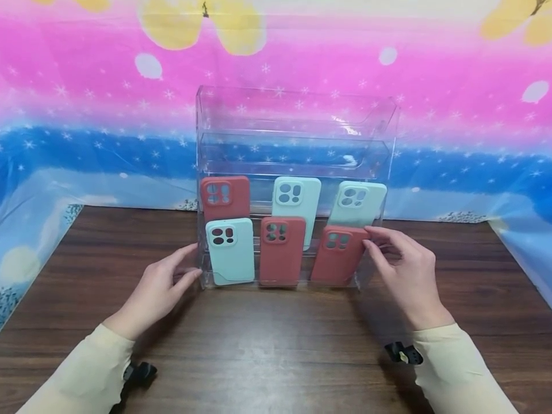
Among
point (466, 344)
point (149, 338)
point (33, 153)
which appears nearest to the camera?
point (466, 344)

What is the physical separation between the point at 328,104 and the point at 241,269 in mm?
356

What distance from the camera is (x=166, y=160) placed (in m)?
0.561

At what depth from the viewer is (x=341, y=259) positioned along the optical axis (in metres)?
0.496

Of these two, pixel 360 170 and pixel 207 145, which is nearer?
pixel 207 145

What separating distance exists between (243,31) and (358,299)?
535 mm

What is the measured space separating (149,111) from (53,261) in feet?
1.233

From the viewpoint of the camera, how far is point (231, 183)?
1.454 feet

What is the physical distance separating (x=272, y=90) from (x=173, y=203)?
35.5 centimetres

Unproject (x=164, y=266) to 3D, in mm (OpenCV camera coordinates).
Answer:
(-166, 99, 423)

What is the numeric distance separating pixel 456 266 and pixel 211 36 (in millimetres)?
671

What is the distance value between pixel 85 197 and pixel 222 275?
1.266ft

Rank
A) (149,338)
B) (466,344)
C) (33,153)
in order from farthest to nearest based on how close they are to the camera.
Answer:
(33,153)
(149,338)
(466,344)

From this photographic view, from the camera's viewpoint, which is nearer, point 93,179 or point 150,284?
point 150,284

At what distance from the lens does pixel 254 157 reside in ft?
1.859

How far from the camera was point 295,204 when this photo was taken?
47.8cm

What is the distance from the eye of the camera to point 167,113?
1.597 ft

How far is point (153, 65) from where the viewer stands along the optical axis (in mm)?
428

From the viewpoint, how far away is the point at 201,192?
441 millimetres

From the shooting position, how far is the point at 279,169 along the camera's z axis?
0.591m

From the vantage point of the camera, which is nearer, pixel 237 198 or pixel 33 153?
pixel 237 198

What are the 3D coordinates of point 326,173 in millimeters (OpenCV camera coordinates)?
(106, -77, 614)

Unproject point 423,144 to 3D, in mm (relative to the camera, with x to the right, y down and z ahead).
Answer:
(290, -137, 577)
